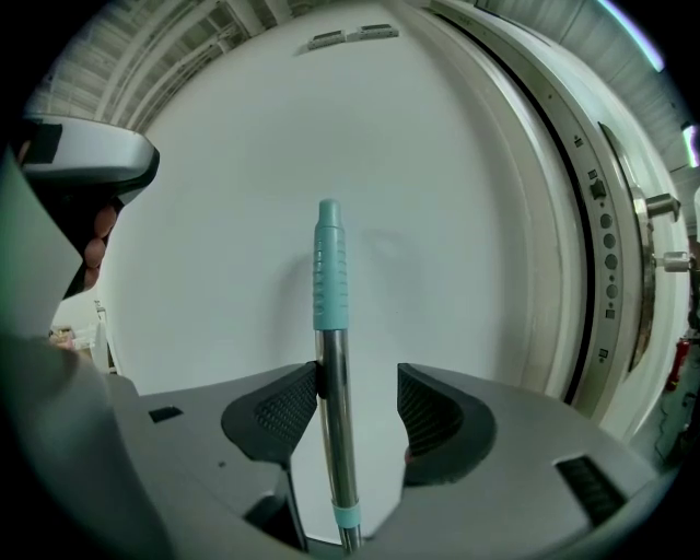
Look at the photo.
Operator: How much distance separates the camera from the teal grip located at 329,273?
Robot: The teal grip located at 329,273 sits about 0.100 meters away.
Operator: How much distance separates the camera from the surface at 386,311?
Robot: The surface at 386,311 sits about 0.143 meters away.
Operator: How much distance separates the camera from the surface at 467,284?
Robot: The surface at 467,284 sits about 0.133 meters away.
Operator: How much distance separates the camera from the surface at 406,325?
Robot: The surface at 406,325 sits about 0.140 meters away.
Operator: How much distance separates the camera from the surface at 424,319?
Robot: The surface at 424,319 sits about 0.138 meters away.
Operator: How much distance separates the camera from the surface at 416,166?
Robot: The surface at 416,166 sits about 0.140 meters away.
